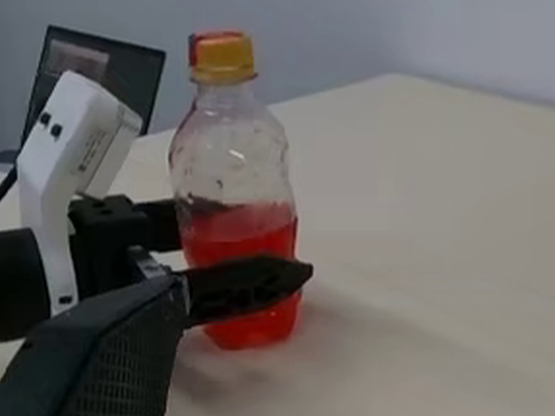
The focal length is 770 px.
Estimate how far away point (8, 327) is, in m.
0.316
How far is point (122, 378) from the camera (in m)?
0.079
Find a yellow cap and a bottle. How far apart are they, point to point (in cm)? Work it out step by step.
Yellow cap: pixel (219, 55), depth ≈ 34.6 cm
Bottle: pixel (229, 149), depth ≈ 35.3 cm
Difference across the image ≈ 4.3 cm
Depth difference = 35.3 − 34.6 = 0.7 cm
Straight-line distance = √(difference across the image² + depth difference²) = √(4.3² + 0.7²) = 4.4 cm
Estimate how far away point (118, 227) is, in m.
0.333
